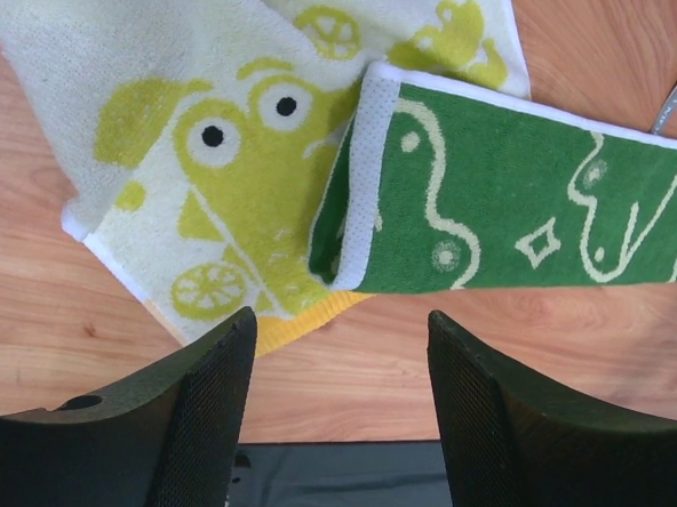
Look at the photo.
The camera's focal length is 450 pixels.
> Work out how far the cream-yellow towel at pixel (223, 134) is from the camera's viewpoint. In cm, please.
The camera is 19.8 centimeters from the cream-yellow towel at pixel (223, 134).
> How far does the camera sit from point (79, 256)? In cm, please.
About 20.4 centimeters.
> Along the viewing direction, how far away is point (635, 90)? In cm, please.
28.0 centimeters.
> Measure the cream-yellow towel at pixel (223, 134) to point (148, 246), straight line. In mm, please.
I get 64 millimeters.
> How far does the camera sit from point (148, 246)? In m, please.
Maybe 0.211 meters.
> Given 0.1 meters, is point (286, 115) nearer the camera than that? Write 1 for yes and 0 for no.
0
